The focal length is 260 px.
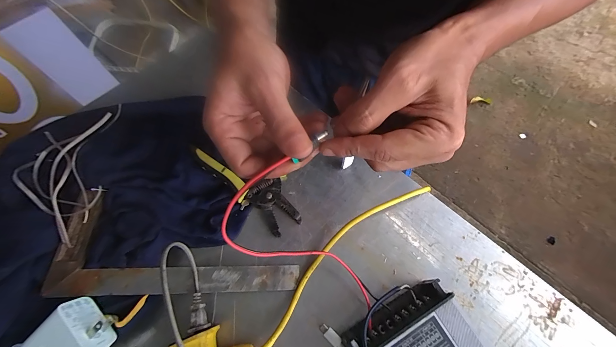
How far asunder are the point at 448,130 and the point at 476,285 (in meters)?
0.23

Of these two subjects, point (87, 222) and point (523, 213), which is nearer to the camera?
point (87, 222)

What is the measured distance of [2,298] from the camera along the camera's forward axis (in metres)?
0.24

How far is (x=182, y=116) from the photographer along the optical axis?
1.141 feet

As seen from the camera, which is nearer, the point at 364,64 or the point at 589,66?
the point at 364,64

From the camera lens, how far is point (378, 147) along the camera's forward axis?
0.17 m

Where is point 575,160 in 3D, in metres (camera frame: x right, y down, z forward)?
(1.306, -0.062, 1.271)

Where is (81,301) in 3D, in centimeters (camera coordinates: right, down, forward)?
(-21.7, 12.2, 24.9)

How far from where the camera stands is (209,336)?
24.4 centimetres

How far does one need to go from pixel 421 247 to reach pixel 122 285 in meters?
0.33

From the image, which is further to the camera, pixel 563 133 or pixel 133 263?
pixel 563 133

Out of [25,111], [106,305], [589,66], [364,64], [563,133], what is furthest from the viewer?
[589,66]

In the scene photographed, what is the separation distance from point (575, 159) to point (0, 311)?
1910mm

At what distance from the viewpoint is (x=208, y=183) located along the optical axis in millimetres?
325

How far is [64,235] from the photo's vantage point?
0.903 ft

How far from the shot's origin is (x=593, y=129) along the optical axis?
1.37 meters

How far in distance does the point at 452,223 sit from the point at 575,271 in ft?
3.81

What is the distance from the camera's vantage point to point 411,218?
0.33 metres

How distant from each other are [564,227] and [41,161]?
1665mm

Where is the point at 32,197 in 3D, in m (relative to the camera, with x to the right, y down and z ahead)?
(-0.300, 0.026, 0.284)

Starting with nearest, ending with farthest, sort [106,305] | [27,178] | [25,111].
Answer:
[106,305] < [27,178] < [25,111]

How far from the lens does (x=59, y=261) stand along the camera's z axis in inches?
10.39

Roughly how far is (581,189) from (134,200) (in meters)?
1.72
